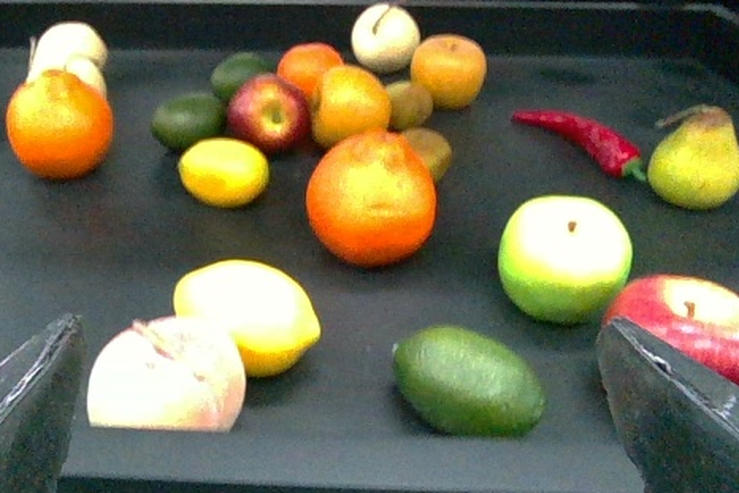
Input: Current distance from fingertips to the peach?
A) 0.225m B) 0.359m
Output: A
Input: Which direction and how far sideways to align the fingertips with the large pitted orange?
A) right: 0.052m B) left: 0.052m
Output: A
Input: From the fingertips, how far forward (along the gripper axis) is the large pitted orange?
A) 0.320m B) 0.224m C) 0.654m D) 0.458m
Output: A
